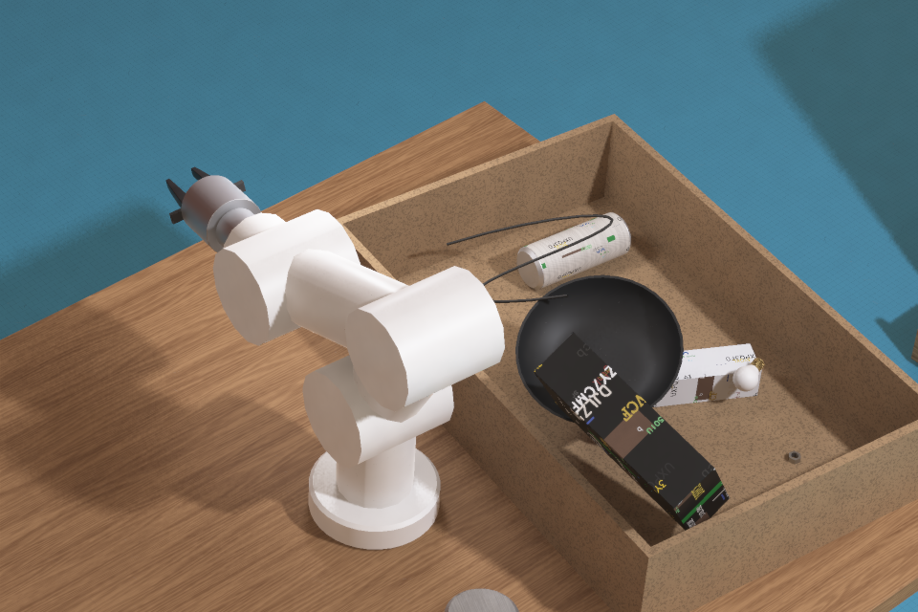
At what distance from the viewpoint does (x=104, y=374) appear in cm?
284.1

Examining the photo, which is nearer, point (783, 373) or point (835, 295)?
point (783, 373)

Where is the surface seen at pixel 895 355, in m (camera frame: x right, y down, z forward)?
(0.658, 0.074, 3.833)

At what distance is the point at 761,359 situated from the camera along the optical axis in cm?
291.0

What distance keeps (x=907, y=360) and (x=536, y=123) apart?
0.773 meters

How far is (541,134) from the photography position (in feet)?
13.768

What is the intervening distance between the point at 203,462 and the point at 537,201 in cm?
56.1

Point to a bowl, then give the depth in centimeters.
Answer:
(609,330), 279.5 centimeters

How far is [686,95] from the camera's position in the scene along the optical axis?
429.7 cm

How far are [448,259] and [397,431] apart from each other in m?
0.481

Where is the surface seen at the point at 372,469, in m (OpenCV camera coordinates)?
(-0.089, 0.169, 2.621)

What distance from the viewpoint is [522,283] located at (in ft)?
9.802

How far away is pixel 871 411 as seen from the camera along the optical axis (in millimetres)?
2791

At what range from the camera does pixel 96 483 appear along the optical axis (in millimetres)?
2714

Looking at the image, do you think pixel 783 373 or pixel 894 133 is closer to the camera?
pixel 783 373

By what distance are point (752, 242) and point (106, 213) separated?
4.654 ft

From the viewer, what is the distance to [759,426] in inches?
111.31

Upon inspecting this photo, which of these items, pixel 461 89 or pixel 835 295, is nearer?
pixel 835 295
